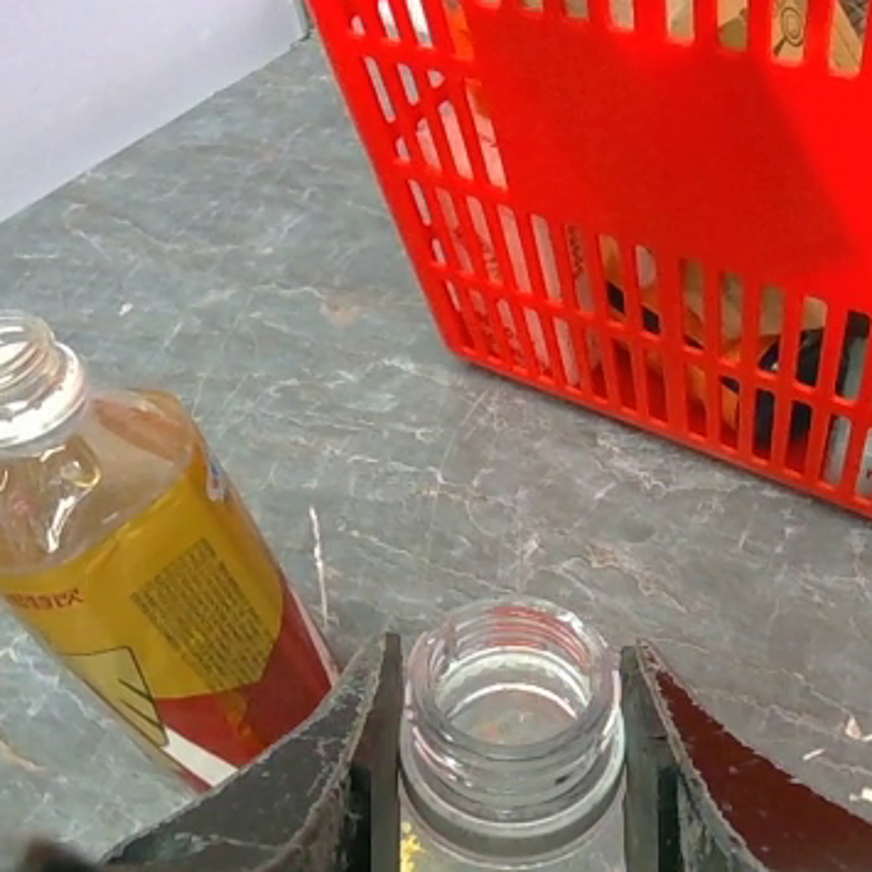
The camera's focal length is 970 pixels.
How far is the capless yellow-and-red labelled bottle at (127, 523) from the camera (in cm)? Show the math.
Actual span ≈ 6.5 cm
Endpoints: (26, 625), (207, 444)
Span in pixels = √((207 - 26)² + (625 - 444)²) = 256 px
Distance = focal length · actual span / span in pixels = 970 · 6.5 / 256 = 24.6 cm
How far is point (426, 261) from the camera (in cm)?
41.2
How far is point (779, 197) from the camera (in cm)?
28.4
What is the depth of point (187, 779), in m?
0.314
